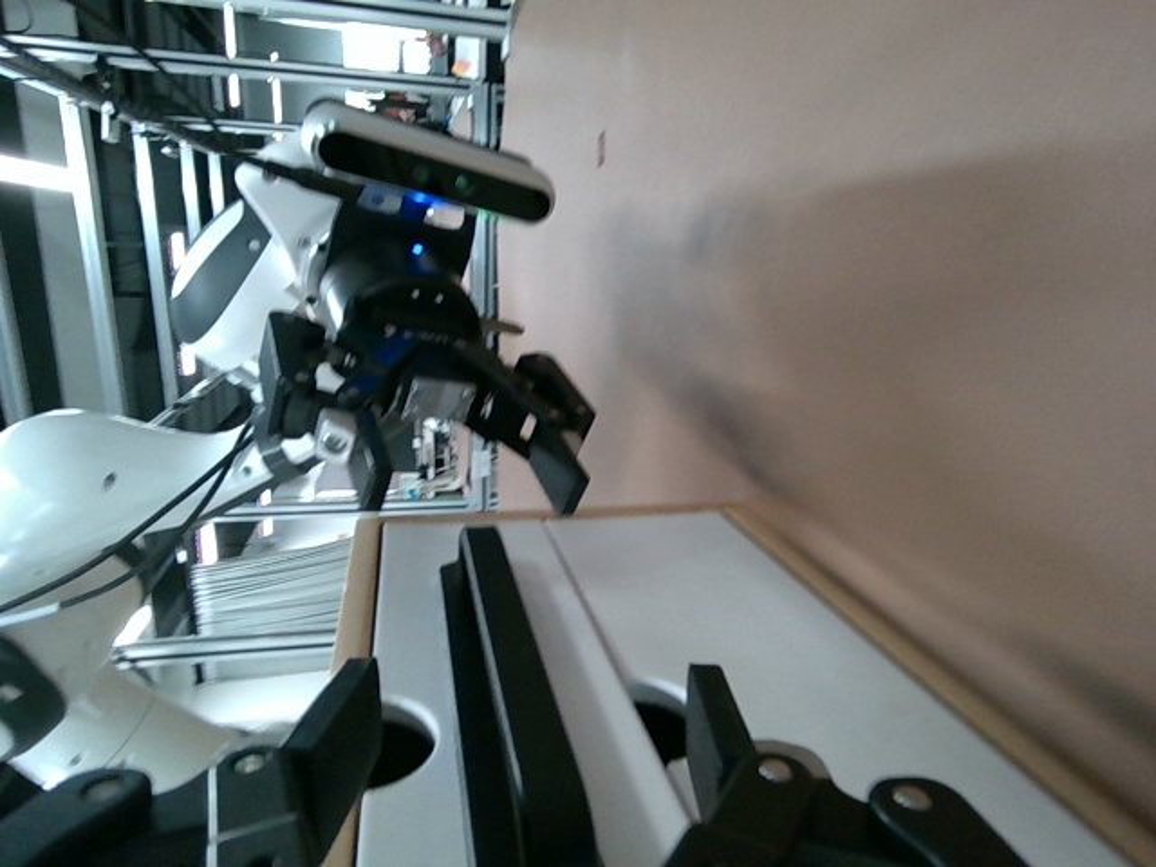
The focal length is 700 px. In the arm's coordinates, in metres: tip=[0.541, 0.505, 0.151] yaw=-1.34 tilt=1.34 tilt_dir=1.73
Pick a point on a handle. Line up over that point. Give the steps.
Handle: at (515, 698)
Where the gripper would land: (536, 690)
Gap right in the picture: about -0.003 m
Gap up in the picture: about -0.002 m
Picture right, in the arm's axes = (cos(yaw), sin(yaw)) = (cos(-1.34), sin(-1.34)) = (0.229, -0.973)
Picture up, in the arm's axes = (-sin(yaw), cos(yaw)) = (0.973, 0.229)
Move = gap right * picture right + gap up * picture up = -0.003 * (0.229, -0.973) + (-0.002) * (0.973, 0.229) = (-0.003, 0.002) m
New position = tip + move = (0.541, 0.505) + (-0.003, 0.002) = (0.538, 0.507) m
Length of the move = sqrt((-0.003)^2 + 0.002^2) = 0.004 m
Lined up before moving (within 0.02 m)? 0.004 < 0.02, so yes
